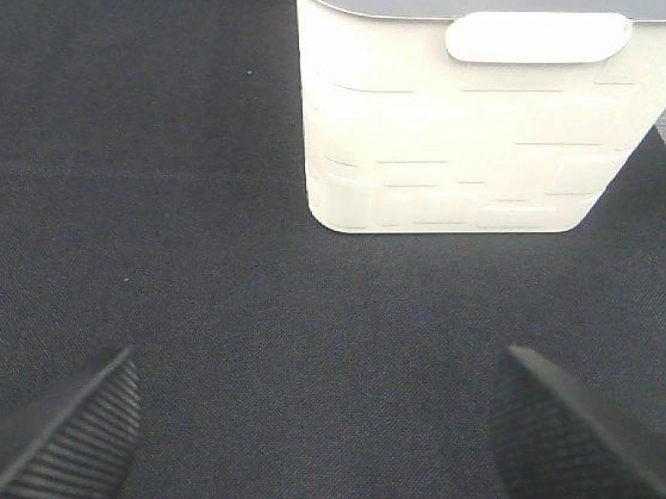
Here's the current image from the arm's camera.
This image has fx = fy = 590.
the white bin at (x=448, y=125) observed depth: 351 mm
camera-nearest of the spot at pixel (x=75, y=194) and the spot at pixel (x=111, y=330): The spot at pixel (x=111, y=330)
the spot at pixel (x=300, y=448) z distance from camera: 360 mm
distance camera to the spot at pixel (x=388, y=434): 368 mm
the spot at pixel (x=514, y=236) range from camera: 466 mm
